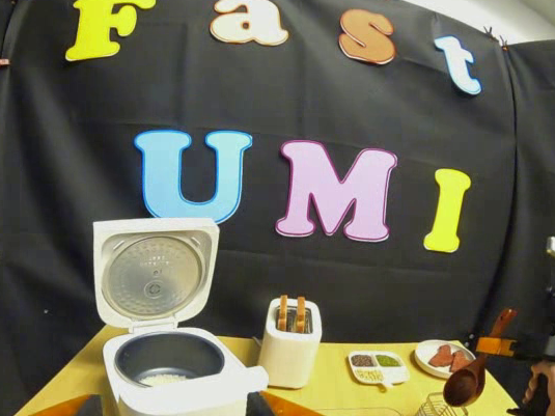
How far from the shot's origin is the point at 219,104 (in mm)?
906

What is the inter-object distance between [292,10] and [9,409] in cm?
185.0

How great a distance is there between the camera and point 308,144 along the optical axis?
95.0 centimetres

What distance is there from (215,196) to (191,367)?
51.9 cm

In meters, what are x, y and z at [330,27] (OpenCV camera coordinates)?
(0.228, -0.669, 0.946)

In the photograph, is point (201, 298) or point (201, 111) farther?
point (201, 111)

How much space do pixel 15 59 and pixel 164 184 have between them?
29.95 inches

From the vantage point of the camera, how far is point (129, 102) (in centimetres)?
85.8

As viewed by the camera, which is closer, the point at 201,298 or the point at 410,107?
the point at 201,298

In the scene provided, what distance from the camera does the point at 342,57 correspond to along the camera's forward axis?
0.949m

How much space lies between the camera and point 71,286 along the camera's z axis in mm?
838

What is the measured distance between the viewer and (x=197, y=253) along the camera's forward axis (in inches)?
24.53

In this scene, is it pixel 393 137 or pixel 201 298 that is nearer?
pixel 201 298

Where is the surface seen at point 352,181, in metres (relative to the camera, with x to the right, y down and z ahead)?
(0.226, -0.093, 0.973)

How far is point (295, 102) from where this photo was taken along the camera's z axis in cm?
94.2

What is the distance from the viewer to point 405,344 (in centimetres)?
94.8

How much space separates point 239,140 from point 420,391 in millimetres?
900

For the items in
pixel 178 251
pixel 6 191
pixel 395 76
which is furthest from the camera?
pixel 395 76

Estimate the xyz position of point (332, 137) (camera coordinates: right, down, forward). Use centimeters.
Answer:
(17.0, -23.2, 95.1)

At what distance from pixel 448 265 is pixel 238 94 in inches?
36.25

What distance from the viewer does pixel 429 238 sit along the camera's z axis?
102.4cm

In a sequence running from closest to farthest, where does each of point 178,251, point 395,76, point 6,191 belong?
point 178,251 < point 6,191 < point 395,76

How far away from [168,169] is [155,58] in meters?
0.403
